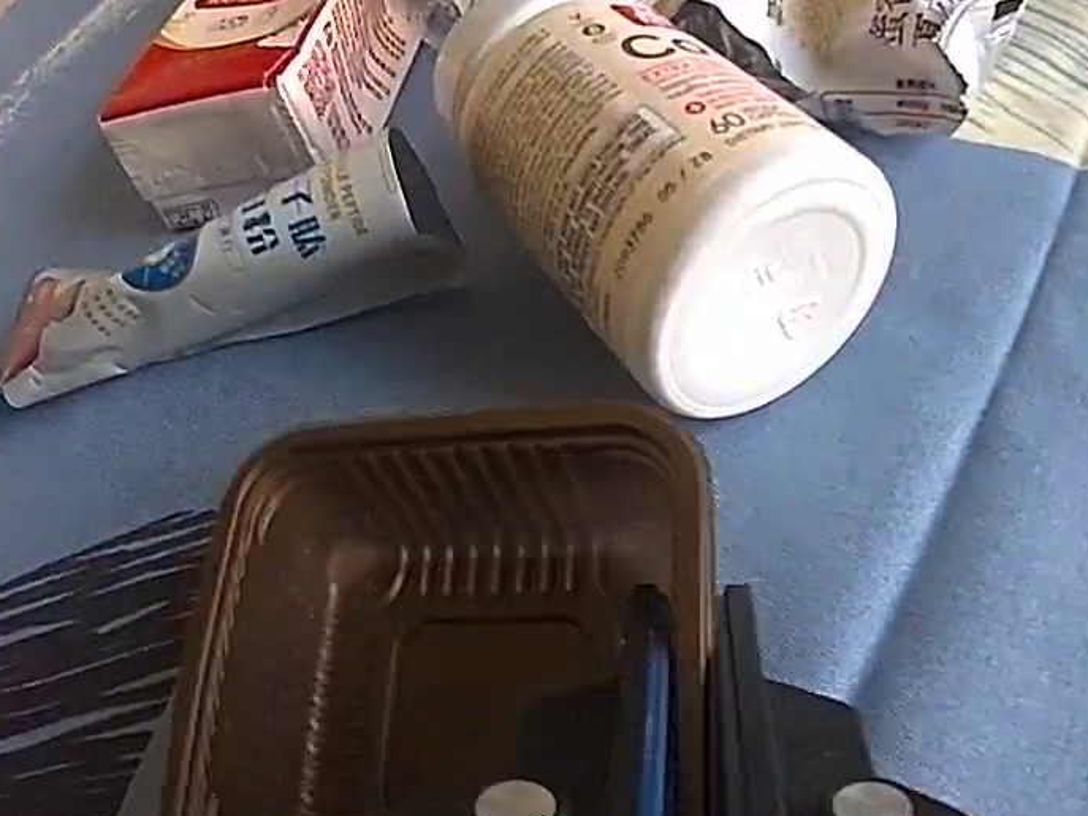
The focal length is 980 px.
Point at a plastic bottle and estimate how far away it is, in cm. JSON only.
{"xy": [715, 230], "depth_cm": 12.1}
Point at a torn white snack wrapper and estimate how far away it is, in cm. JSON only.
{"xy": [355, 230], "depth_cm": 15.3}
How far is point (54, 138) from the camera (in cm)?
25.1
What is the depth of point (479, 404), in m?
0.164
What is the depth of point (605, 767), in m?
0.086
